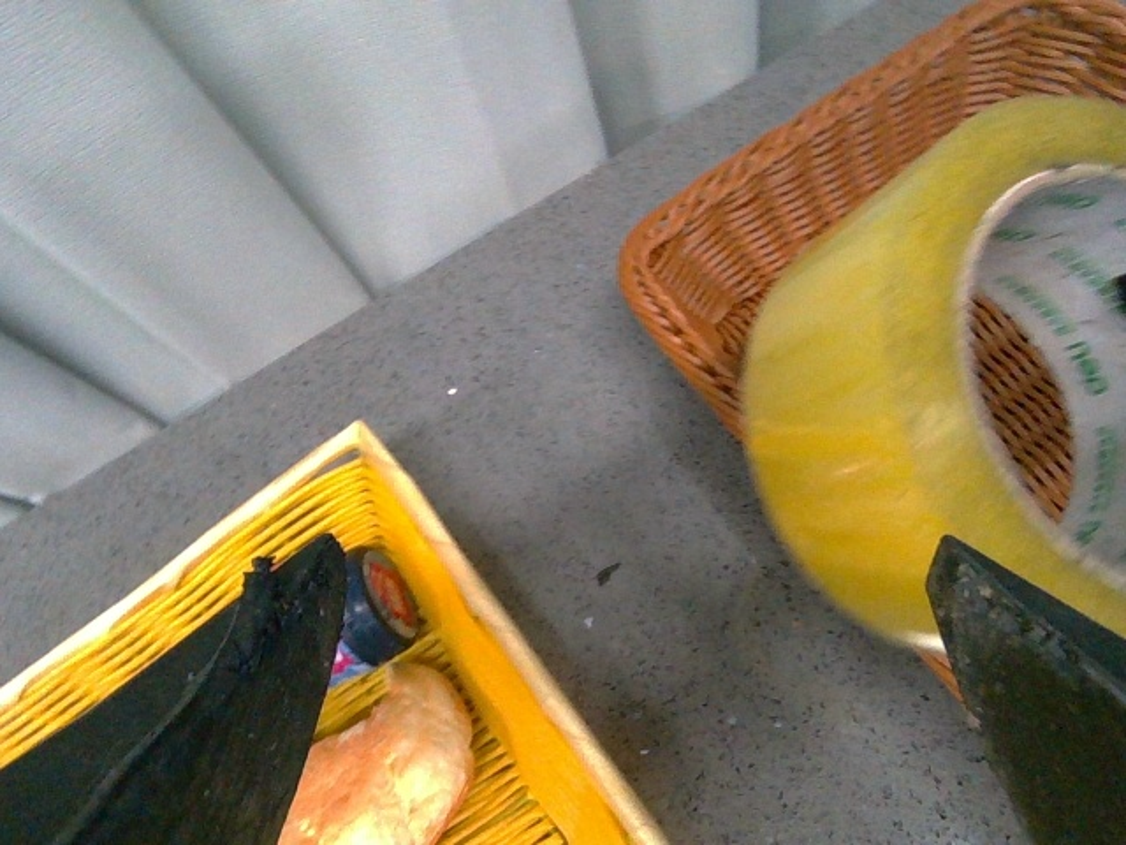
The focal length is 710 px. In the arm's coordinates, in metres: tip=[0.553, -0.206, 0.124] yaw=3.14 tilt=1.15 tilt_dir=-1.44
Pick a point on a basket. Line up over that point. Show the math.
Basket: at (775, 231)
Going straight down, the gripper lands at: (727, 782)
Error right in the image ≈ 0.054 m
Error up in the image ≈ 0.226 m
Image right, in the arm's axes = (cos(yaw), sin(yaw)) = (cos(3.14), sin(3.14)) = (-1.000, 0.002)
Image up, in the arm's axes = (-sin(yaw), cos(yaw)) = (-0.002, -1.000)
Move = error right × image right + error up × image up = 0.054 × (-1.000, 0.002) + 0.226 × (-0.002, -1.000) = (-0.054, -0.226) m
Goal = tip + move = (0.553, -0.206) + (-0.054, -0.226) = (0.499, -0.432) m
Distance to move = √((-0.054)² + (-0.226)²) = 0.232 m
Lined up before the move (within 0.02 m)? 0.232 ≥ 0.02, so no
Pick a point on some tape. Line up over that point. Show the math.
Tape: at (880, 458)
Going straight down, the gripper lands at: (727, 782)
Error right in the image ≈ 0.049 m
Error up in the image ≈ 0.042 m
Image right, in the arm's axes = (cos(yaw), sin(yaw)) = (cos(3.14), sin(3.14)) = (-1.000, 0.002)
Image up, in the arm's axes = (-sin(yaw), cos(yaw)) = (-0.002, -1.000)
Move = error right × image right + error up × image up = 0.049 × (-1.000, 0.002) + 0.042 × (-0.002, -1.000) = (-0.049, -0.042) m
Goal = tip + move = (0.553, -0.206) + (-0.049, -0.042) = (0.504, -0.248) m
Distance to move = √((-0.049)² + (-0.042)²) = 0.065 m
Lined up before the move (within 0.02 m)? 0.065 ≥ 0.02, so no
